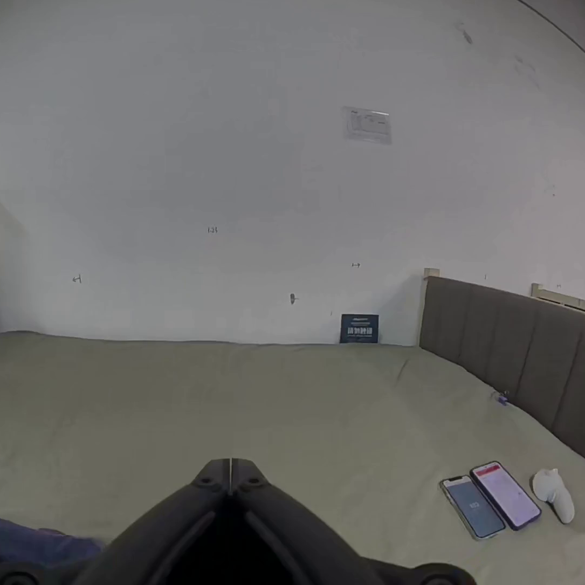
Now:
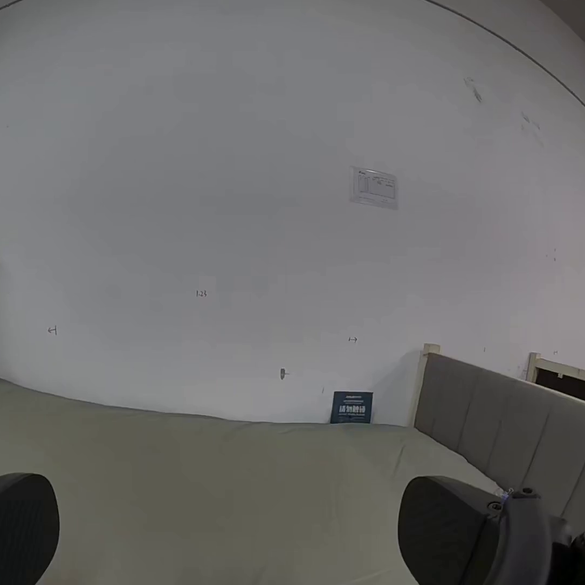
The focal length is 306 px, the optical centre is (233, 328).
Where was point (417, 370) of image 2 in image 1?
[419, 294]
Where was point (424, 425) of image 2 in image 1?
[428, 343]
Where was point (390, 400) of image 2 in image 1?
[396, 322]
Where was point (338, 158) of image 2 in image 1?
[331, 100]
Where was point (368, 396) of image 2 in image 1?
[374, 318]
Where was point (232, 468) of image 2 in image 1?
[248, 377]
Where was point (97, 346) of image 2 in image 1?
[119, 287]
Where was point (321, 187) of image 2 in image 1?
[316, 126]
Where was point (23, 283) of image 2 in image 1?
[45, 240]
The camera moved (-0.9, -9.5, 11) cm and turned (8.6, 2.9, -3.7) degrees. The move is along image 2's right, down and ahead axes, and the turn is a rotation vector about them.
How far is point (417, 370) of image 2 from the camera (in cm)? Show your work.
Same point in image 1: (419, 294)
Lens distortion: too large to triangulate
Depth by eye ≈ 116.9 cm
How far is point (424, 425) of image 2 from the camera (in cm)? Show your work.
Same point in image 1: (428, 343)
Lens distortion: too large to triangulate
Depth by eye ≈ 100.3 cm
